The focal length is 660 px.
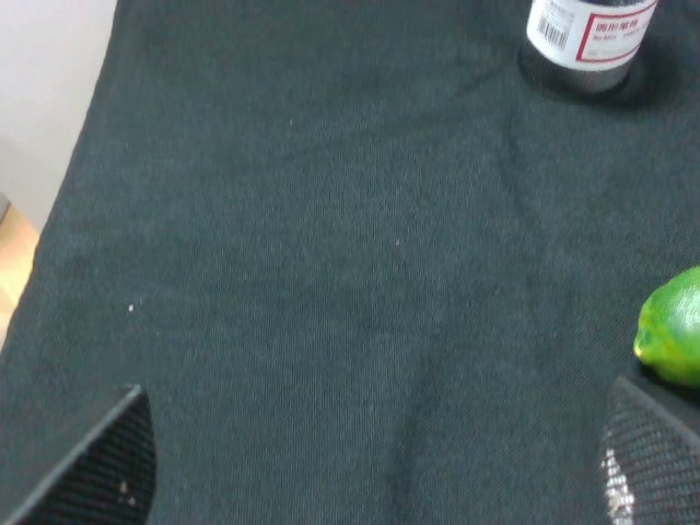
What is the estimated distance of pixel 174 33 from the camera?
54.4 centimetres

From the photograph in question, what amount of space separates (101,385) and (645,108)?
407mm

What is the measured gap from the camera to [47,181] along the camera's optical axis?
3.643ft

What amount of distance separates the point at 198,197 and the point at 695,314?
307 mm

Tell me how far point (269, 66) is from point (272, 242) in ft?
0.543

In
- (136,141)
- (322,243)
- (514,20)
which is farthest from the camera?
(514,20)

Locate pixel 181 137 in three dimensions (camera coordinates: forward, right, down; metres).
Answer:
(0.483, -0.121, -0.088)

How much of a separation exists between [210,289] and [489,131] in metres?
0.224

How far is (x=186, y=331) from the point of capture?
0.399 metres

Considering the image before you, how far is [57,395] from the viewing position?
15.03 inches

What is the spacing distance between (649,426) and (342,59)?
46.0 cm

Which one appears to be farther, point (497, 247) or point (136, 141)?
point (136, 141)

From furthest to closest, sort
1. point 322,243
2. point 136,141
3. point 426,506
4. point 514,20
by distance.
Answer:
1. point 514,20
2. point 136,141
3. point 322,243
4. point 426,506

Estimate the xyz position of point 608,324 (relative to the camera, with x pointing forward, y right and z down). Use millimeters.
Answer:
(390, 151, 38)

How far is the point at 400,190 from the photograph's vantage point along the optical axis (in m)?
0.449

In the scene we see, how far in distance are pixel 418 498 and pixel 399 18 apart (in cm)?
37.6

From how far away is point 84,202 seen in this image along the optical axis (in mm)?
454

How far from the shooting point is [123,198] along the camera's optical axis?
0.455m

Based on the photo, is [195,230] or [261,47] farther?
[261,47]

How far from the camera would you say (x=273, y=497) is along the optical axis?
34.7 cm

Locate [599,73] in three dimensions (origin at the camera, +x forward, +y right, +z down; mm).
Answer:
(466, 174, -129)

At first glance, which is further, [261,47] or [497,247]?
[261,47]

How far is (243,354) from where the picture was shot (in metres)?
0.390
